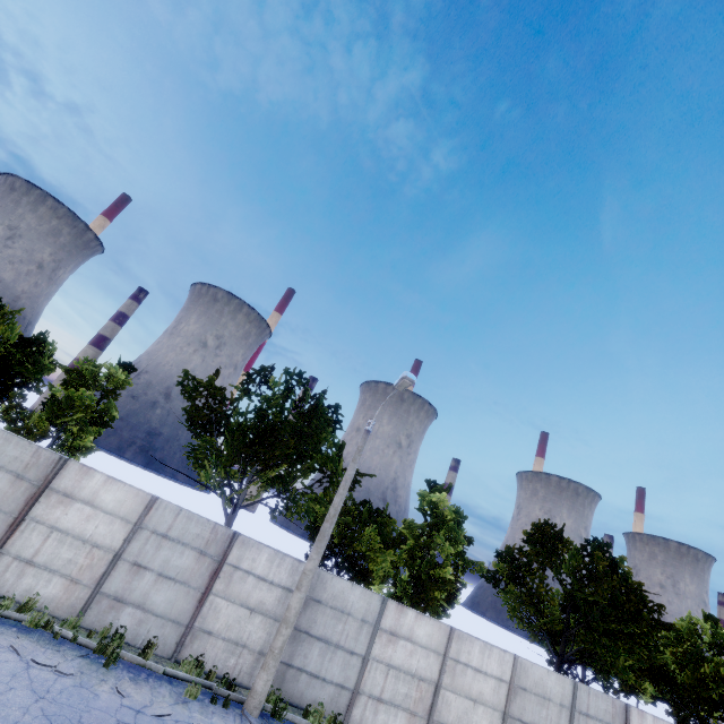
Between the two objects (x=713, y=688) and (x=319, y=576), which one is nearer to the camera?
(x=319, y=576)

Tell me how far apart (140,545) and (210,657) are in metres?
4.00

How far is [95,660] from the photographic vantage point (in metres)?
9.22

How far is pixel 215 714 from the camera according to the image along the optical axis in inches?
365

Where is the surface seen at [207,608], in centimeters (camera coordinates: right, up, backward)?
(-483, -769, -1131)

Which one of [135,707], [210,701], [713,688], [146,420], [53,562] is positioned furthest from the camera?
[146,420]

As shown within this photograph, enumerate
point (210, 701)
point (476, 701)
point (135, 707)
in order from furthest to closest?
point (476, 701), point (210, 701), point (135, 707)

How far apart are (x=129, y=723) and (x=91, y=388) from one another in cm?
1393

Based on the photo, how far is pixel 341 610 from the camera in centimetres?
1246

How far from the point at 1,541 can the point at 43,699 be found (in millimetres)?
5066

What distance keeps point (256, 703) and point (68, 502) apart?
26.0 feet

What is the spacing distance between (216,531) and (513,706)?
12.6 meters

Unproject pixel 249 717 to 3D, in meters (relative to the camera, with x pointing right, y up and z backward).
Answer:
(-2.98, -9.41, -9.57)

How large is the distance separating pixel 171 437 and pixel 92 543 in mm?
73207

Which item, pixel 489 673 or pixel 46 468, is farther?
pixel 489 673

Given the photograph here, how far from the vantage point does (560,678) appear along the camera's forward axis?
14.1m

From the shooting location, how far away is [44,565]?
34.2ft

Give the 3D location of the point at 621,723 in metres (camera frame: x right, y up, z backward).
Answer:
(10.40, -14.49, -14.51)

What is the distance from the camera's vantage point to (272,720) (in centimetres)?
1002

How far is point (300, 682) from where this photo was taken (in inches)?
453

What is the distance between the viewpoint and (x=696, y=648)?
21.3 metres

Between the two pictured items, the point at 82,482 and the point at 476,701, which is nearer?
the point at 82,482

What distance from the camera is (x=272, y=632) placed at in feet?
38.2
